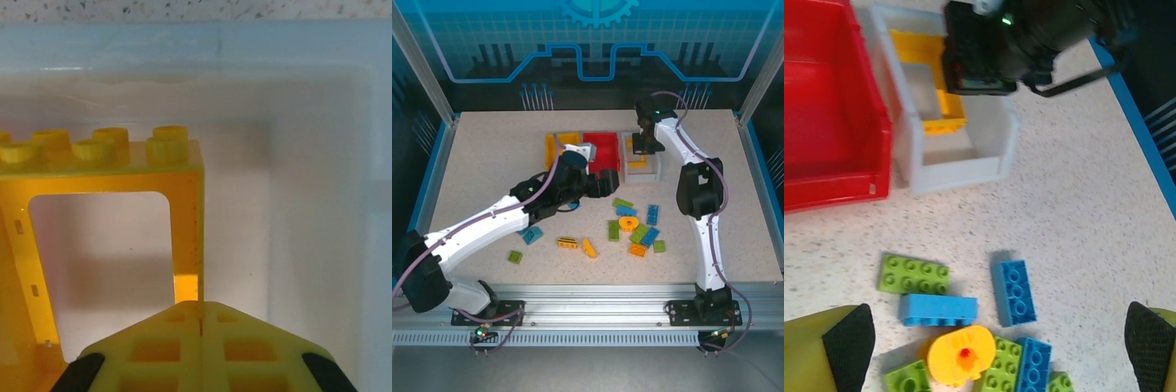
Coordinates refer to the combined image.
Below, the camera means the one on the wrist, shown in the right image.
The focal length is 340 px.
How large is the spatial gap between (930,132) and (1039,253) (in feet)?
0.618

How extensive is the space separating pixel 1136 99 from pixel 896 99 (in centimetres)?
54.0

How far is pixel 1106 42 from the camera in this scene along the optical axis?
0.214 meters

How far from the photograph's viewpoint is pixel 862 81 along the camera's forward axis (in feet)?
0.989

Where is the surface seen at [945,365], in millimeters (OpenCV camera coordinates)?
(-28, 138, 279)

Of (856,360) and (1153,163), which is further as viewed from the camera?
(1153,163)

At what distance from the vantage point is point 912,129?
0.979 ft

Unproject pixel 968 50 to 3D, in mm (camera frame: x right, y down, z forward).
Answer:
(-9, -114, 271)

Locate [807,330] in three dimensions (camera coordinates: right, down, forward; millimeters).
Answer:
(-37, 29, 74)

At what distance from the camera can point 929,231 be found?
0.353 metres

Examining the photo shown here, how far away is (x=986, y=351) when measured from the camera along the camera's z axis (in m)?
0.298

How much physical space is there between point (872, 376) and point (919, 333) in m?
0.050

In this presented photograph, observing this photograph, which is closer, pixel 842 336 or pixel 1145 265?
pixel 842 336

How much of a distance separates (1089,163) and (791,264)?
0.411 metres

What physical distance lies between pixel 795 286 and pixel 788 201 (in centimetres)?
6.9

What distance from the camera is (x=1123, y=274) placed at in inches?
18.09

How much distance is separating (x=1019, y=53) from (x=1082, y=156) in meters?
0.295

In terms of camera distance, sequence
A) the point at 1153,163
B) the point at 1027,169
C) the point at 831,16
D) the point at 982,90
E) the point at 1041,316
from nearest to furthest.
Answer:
1. the point at 982,90
2. the point at 831,16
3. the point at 1041,316
4. the point at 1027,169
5. the point at 1153,163

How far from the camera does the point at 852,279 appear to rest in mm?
302

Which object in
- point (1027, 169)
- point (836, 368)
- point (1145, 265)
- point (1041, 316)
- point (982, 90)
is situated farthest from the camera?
point (1145, 265)

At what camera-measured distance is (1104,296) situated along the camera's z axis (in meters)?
0.429

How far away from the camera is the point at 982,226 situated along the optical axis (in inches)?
15.14

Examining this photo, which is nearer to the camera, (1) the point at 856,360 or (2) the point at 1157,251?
(1) the point at 856,360
